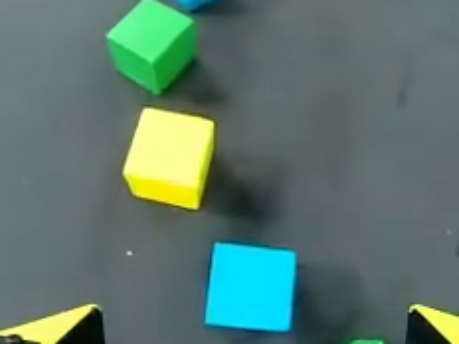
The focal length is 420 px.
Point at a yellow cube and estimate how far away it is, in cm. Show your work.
Pixel: (171, 149)
Edges: (132, 148), (209, 166)
Size in pixels = √((209 - 132)² + (166 - 148)²) = 79 px
Real size ≈ 3.1 cm
Depth = focal length · real size / size in pixels = 420 · 3.1 / 79 = 16.5 cm
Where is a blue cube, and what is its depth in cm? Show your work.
Pixel: (250, 277)
Edges: (208, 283), (292, 292)
Size in pixels = √((292 - 208)² + (292 - 283)²) = 84 px
Real size ≈ 3.0 cm
Depth = focal length · real size / size in pixels = 420 · 3.0 / 84 = 15.0 cm
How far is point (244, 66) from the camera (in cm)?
21.4
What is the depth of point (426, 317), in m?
0.09
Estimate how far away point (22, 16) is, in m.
0.21
